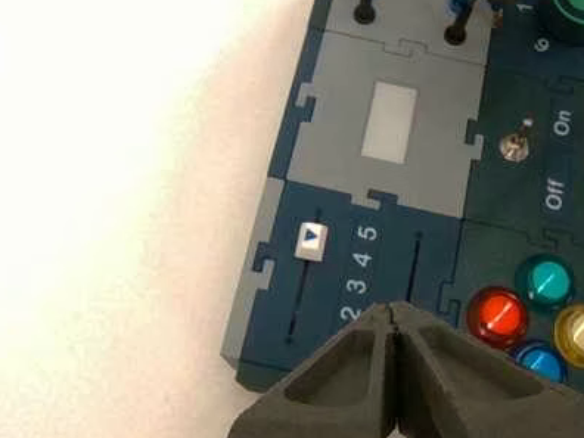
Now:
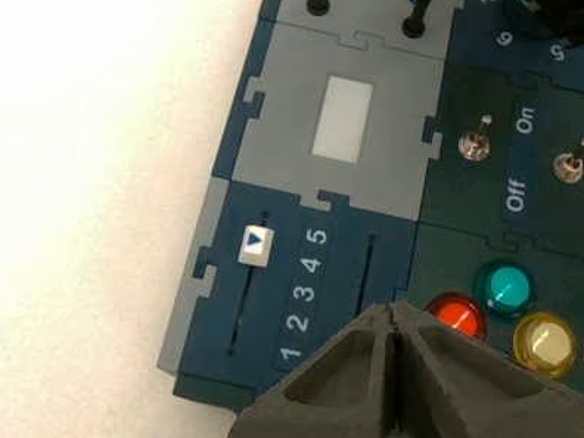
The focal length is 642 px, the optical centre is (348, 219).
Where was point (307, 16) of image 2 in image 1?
[354, 25]
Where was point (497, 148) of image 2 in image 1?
[536, 149]
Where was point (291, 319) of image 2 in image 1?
[345, 310]
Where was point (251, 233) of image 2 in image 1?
[307, 230]
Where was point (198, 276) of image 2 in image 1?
[257, 270]
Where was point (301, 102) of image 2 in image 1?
[350, 106]
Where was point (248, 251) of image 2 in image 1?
[304, 246]
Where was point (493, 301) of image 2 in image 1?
[534, 294]
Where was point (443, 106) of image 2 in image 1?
[484, 110]
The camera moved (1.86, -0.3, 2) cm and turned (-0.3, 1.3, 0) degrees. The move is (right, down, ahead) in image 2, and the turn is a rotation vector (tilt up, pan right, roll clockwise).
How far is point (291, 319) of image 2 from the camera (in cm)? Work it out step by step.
In image 1: (345, 310)
Lens distortion: small
Corrected for the turn = (345, 310) rotated by (0.3, -1.3, 0) degrees = (330, 307)
Disparity in x = 330 - 291 = 39 px
Pixels from centre = 330 - 348 = -18 px
Depth = (focal length × move right - pixels from centre × move ahead) / disparity = (642 × 1.86 - (-18) × 2) / 39 = (1194.12 - (-36)) / 39 = 1230.12 / 39 = 31.5 cm
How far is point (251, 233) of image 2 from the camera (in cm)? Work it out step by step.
In image 1: (307, 230)
Lens distortion: small
Corrected for the turn = (307, 230) rotated by (0.3, -1.3, 0) degrees = (292, 227)
Disparity in x = 292 - 251 = 41 px
Pixels from centre = 292 - 348 = -56 px
Depth = (focal length × move right - pixels from centre × move ahead) / disparity = (642 × 1.86 - (-56) × 2) / 41 = (1194.12 - (-112)) / 41 = 1306.12 / 41 = 31.9 cm
